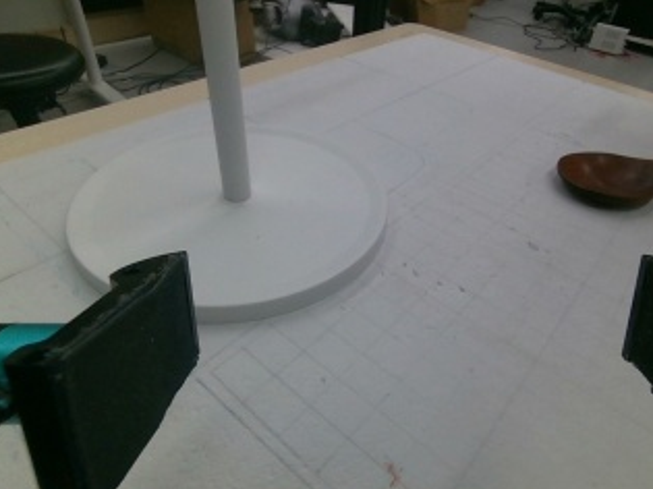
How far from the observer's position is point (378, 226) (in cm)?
29.5

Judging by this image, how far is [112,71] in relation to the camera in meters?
2.10

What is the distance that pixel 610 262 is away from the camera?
0.957 feet

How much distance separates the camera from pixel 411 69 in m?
0.56

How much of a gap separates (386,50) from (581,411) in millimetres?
528

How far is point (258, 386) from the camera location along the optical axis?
21.5 centimetres

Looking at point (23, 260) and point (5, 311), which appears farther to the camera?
point (23, 260)

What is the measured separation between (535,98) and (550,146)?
0.397 ft

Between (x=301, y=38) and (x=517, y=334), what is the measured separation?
2.47m

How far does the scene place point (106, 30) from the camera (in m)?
2.35

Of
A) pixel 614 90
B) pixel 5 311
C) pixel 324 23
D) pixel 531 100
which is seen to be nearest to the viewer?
pixel 5 311

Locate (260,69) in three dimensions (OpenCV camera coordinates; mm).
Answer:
(-76, -205, 535)

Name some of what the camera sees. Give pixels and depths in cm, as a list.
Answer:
- spoon (629, 177): 35.6 cm

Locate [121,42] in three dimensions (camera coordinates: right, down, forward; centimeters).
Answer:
(-104.2, -103.5, 239.3)

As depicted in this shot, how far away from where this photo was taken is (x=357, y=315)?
250 millimetres

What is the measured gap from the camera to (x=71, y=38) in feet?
6.15

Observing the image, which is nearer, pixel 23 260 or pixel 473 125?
pixel 23 260

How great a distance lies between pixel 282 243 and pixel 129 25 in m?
2.61
